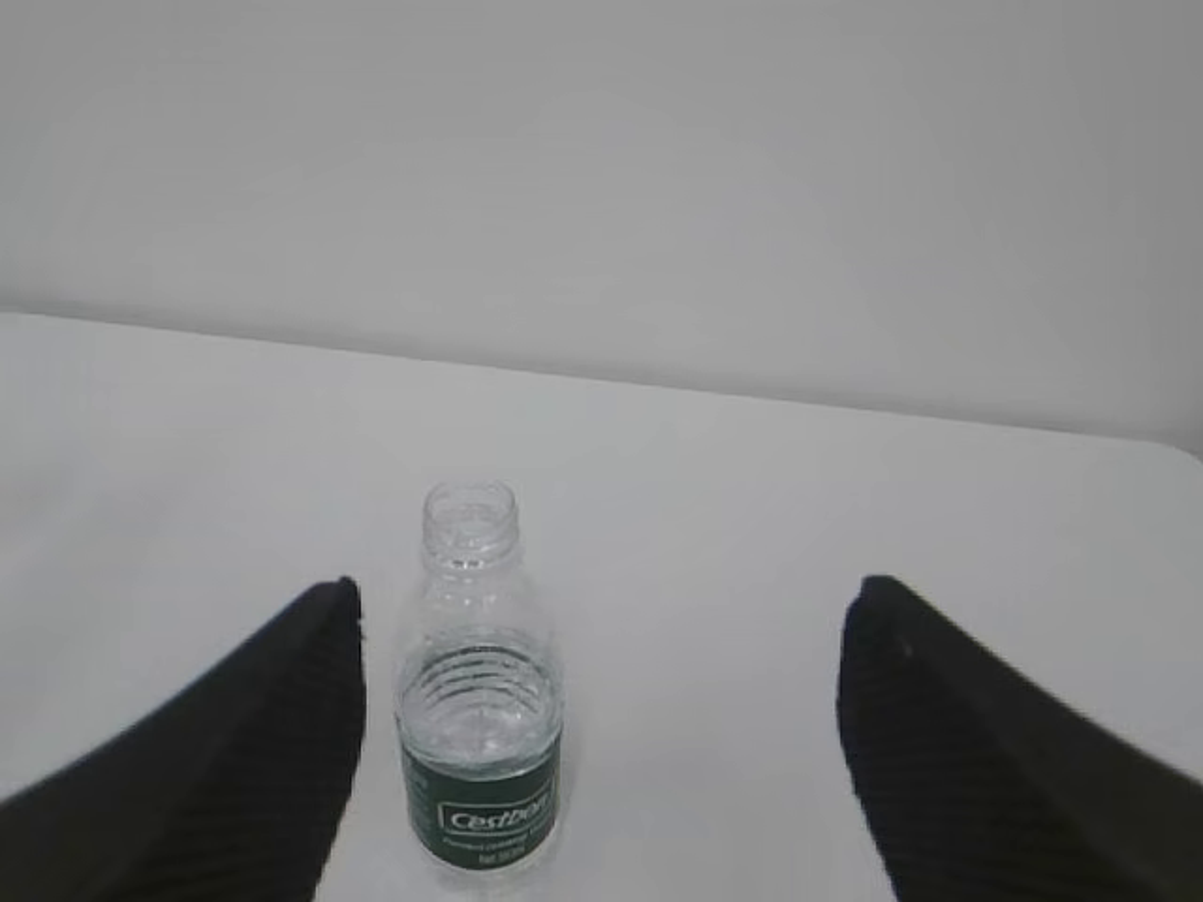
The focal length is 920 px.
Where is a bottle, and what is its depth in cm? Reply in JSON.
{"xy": [478, 699], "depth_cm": 29.9}
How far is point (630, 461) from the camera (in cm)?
57.4
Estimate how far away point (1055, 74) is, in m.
0.51
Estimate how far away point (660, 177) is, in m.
0.58
